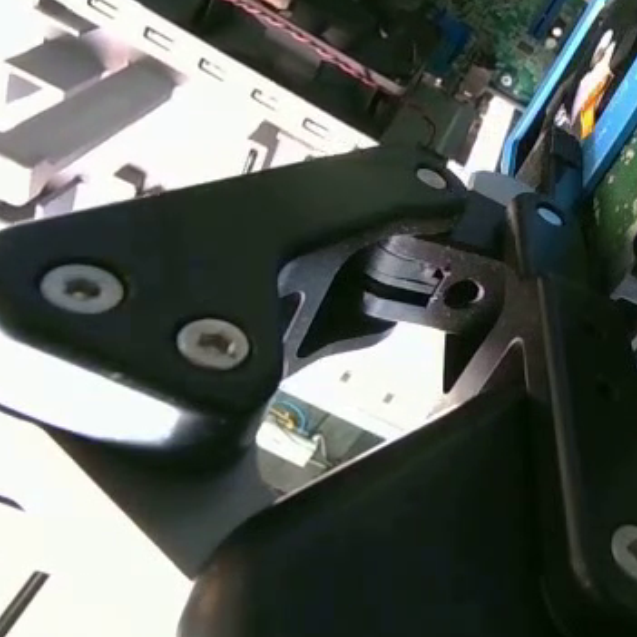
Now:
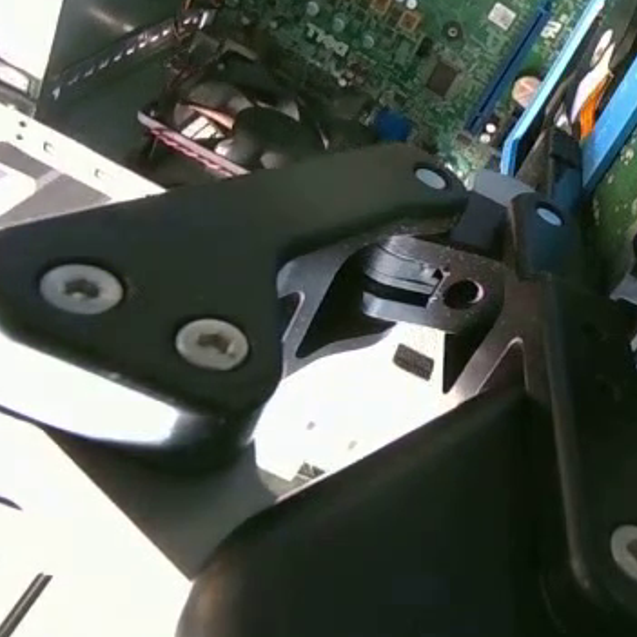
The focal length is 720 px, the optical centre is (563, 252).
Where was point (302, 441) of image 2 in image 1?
[336, 395]
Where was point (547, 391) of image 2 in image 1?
on the gripper
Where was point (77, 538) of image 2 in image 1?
on the gripper
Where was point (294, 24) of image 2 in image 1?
out of view
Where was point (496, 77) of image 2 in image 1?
out of view
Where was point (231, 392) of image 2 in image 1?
on the gripper
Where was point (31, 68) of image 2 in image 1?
out of view
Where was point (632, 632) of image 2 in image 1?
on the gripper
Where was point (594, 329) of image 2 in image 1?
on the gripper
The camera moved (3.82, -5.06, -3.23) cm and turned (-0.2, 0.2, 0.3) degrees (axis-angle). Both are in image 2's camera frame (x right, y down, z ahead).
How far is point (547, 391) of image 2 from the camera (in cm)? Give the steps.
Same point in image 1: it moves with the camera, so can't triangulate
Depth ≈ 8.3 cm
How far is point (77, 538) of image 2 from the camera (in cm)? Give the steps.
Same point in image 1: it moves with the camera, so can't triangulate
Depth ≈ 6.5 cm
